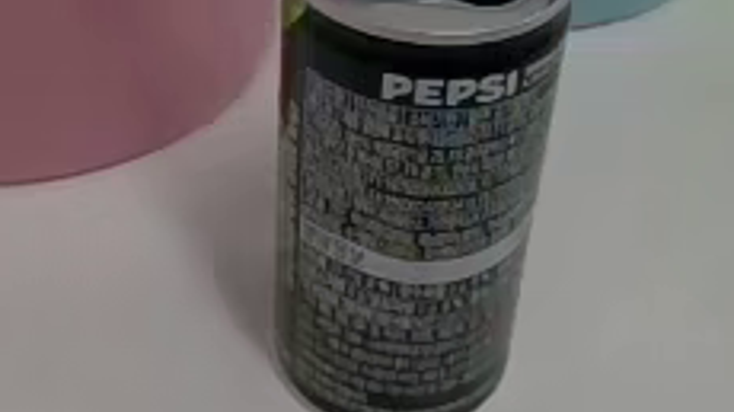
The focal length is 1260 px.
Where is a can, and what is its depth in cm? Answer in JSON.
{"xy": [416, 62], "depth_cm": 20.7}
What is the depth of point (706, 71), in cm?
38.0
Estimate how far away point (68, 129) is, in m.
0.32
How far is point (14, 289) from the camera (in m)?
0.29
